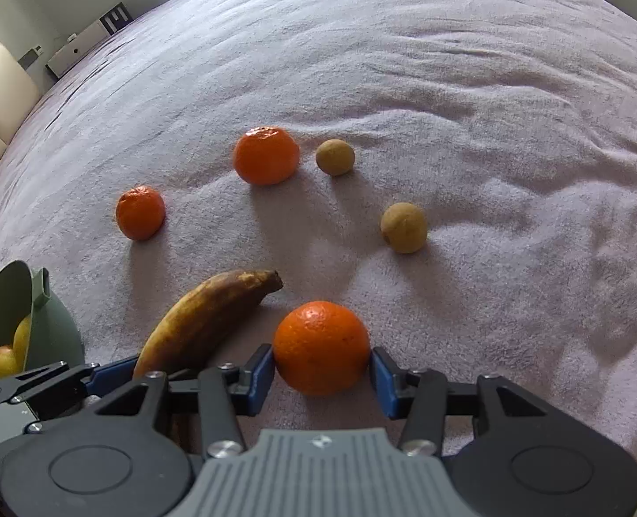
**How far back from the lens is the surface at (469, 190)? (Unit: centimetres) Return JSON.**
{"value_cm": 19.1}

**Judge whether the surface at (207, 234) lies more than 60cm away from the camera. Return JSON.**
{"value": false}

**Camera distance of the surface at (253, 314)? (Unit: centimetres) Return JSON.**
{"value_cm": 19.6}

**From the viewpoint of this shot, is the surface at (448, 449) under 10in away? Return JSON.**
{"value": true}

